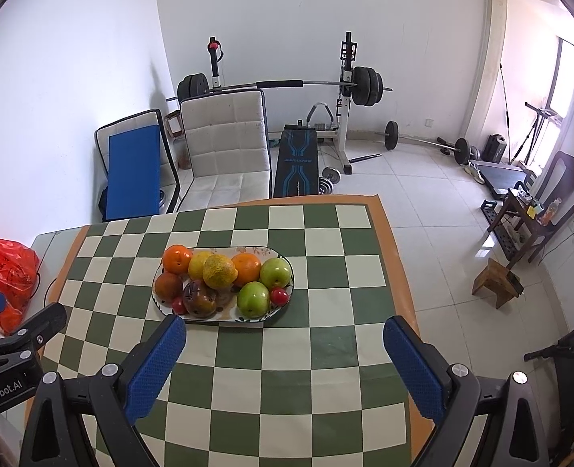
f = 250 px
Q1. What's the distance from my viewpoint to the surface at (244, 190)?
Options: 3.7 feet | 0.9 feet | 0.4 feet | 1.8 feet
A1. 3.7 feet

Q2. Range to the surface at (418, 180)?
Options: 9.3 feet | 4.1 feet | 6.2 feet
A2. 6.2 feet

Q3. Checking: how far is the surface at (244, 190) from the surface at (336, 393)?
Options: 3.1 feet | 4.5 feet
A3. 3.1 feet

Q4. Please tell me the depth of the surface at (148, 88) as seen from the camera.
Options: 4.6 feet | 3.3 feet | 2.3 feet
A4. 4.6 feet

